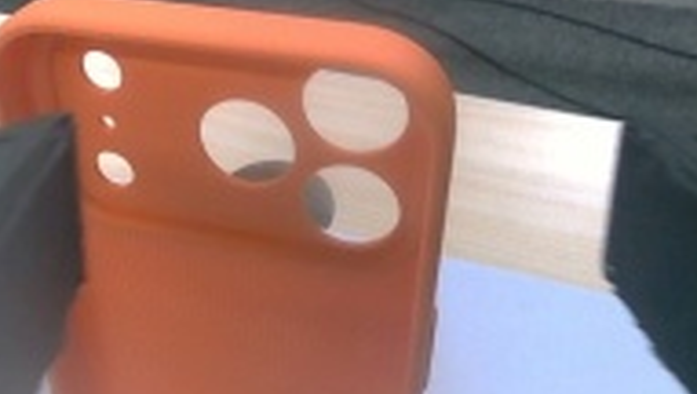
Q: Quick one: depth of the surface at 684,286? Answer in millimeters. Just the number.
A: 89
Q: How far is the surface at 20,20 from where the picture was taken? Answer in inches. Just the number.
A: 4.5
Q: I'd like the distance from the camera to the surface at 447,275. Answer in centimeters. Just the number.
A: 26.8
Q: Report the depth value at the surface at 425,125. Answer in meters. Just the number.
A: 0.117
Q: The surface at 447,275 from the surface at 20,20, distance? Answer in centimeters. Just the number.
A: 18.1
